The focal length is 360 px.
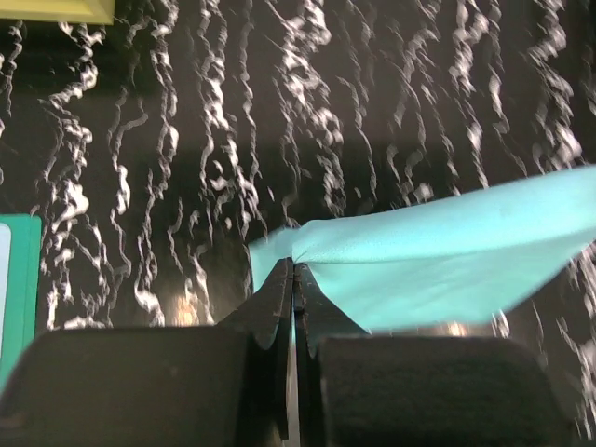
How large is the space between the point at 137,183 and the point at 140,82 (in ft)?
0.41

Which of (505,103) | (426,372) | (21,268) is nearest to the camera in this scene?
(426,372)

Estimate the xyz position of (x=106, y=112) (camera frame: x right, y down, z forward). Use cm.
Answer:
(-22.7, -13.5, 42.4)

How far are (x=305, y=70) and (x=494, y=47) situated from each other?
25.5 cm

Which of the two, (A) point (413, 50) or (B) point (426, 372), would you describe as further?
(A) point (413, 50)

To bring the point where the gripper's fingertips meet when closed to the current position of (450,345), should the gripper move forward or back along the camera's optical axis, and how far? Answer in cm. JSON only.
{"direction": "back", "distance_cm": 11.6}

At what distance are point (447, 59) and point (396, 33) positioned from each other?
0.07 meters

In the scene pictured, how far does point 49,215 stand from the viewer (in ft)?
1.32

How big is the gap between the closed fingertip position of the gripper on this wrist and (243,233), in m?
0.27

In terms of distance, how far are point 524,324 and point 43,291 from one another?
0.55 meters

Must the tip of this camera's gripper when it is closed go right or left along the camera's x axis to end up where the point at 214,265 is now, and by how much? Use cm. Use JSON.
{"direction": "left", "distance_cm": 9.3}

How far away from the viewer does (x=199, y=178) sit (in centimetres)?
42.0

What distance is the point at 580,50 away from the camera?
0.48 meters

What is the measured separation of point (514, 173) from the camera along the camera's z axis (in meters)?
0.45

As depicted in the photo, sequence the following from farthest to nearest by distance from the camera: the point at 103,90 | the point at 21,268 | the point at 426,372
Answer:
the point at 103,90 > the point at 21,268 > the point at 426,372

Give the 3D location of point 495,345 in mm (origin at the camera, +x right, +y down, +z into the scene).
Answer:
(19, 11, 34)

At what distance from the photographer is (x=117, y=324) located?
390mm

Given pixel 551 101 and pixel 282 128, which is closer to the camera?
pixel 282 128

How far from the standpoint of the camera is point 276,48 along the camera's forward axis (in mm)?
452

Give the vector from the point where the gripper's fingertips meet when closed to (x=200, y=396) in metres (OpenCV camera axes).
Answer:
(-0.007, -0.005, -0.118)

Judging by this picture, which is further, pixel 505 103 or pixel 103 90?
pixel 505 103

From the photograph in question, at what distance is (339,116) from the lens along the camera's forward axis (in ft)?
1.46

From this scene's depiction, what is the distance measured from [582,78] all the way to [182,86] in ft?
1.71

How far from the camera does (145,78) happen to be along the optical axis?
43.3 centimetres

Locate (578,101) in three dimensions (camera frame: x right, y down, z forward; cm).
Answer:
(36.7, -16.6, 47.2)

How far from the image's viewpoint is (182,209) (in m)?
0.41

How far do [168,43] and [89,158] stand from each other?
0.557 feet
